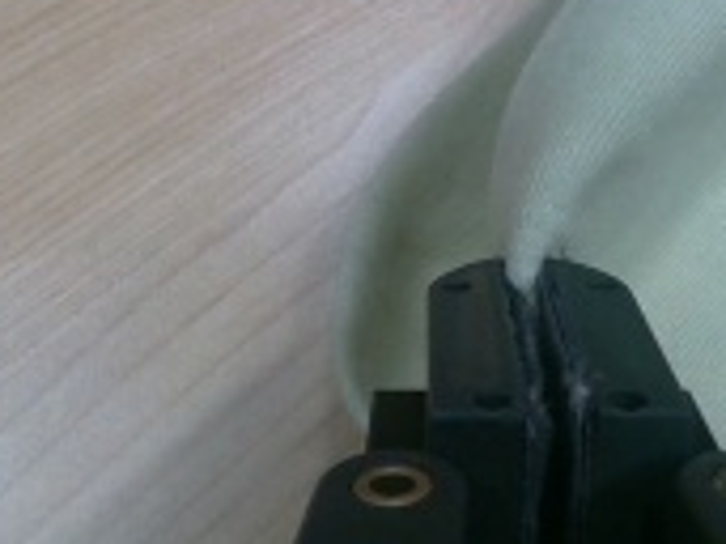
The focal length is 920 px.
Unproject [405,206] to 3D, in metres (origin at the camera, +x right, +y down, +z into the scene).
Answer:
(0.008, -0.012, 0.172)

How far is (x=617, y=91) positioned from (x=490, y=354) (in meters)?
0.057

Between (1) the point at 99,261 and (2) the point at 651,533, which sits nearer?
(2) the point at 651,533

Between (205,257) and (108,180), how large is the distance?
24 mm

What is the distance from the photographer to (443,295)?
10.8 centimetres

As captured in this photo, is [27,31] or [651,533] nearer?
[651,533]

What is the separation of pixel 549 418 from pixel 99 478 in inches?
3.61

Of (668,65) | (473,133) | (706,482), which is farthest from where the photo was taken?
(473,133)

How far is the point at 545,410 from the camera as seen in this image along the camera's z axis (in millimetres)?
87

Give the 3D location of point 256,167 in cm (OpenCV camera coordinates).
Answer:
(-2.0, -1.9, 17.6)

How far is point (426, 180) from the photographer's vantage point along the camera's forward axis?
0.174 meters

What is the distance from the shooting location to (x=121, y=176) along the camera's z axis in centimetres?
17.5

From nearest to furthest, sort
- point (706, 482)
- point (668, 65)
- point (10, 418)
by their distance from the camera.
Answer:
point (706, 482)
point (668, 65)
point (10, 418)

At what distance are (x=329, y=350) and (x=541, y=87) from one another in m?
0.059

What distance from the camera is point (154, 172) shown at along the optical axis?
17.6cm

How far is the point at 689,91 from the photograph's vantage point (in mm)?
143

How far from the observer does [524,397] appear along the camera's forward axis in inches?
3.26

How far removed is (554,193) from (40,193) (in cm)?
9.8

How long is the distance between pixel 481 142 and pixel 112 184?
0.069 meters

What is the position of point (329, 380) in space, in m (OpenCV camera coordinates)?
(-0.006, 0.019, 0.160)

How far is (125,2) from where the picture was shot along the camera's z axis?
0.191 meters

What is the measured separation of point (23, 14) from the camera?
189 mm

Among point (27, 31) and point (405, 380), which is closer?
point (405, 380)
